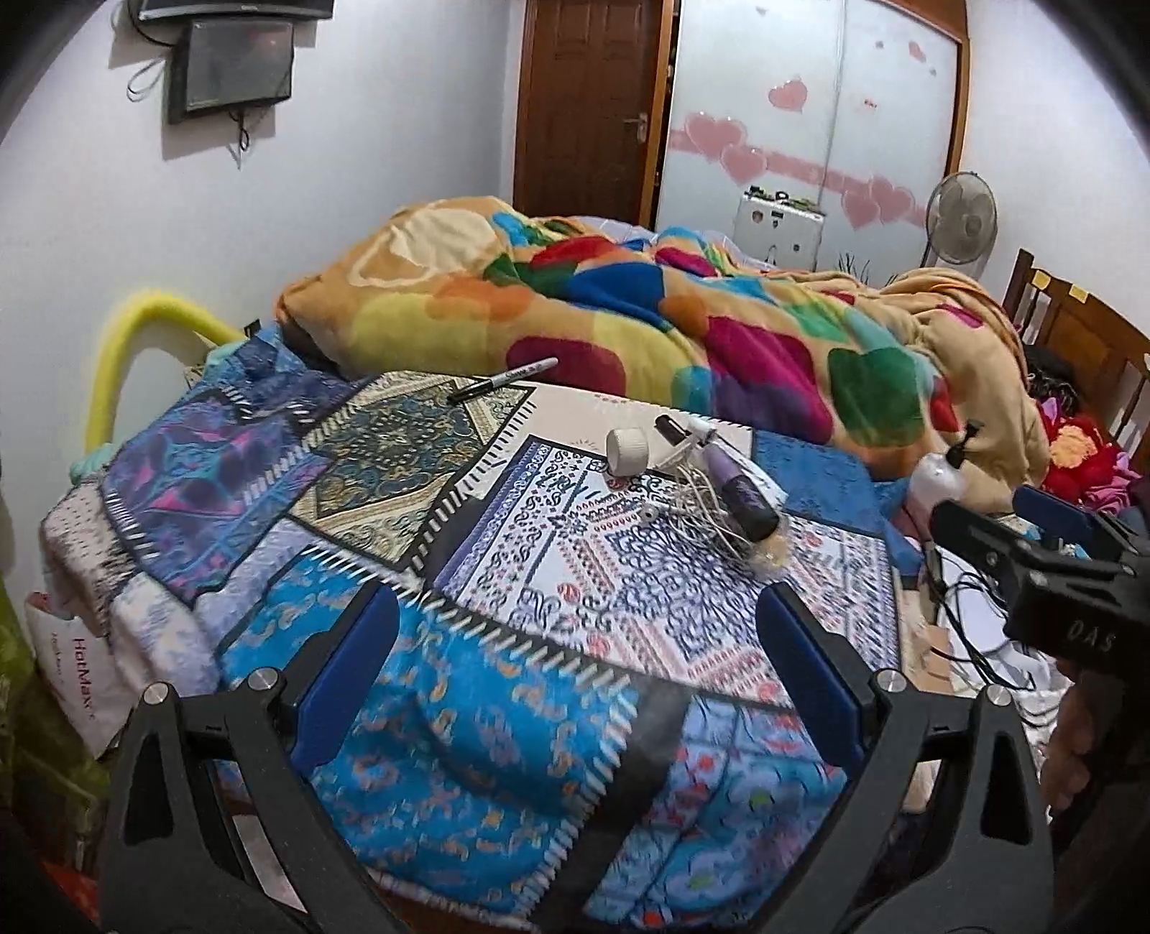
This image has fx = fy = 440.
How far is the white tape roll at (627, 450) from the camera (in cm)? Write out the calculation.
Actual size ≈ 4.0 cm
Edge pixels: (627, 428), (627, 481)
Apparent size = 481 - 428 = 53 px
Depth = focal length × actual size / apparent size = 440 × 4.0 / 53 = 33.2 cm
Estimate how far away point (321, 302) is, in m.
0.541
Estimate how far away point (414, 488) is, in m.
0.330
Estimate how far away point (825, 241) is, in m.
1.679
